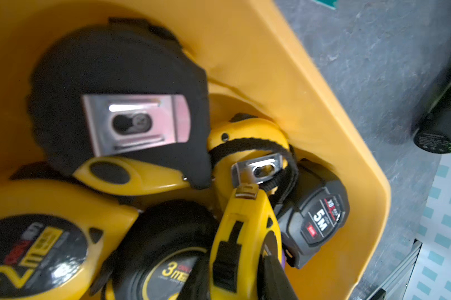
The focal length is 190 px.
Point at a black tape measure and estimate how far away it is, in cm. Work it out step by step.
Location: (313, 213)
Edges: (291, 266), (330, 171)
Apparent span = sqrt((330 - 291)^2 + (266 - 171)^2) = 103 px
Actual span: about 8.2 cm
Depth = focal length * actual span / apparent span = 190 * 8.2 / 103 = 15.1 cm
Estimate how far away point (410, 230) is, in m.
0.46
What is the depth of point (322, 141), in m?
0.11
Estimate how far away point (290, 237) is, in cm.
14.2
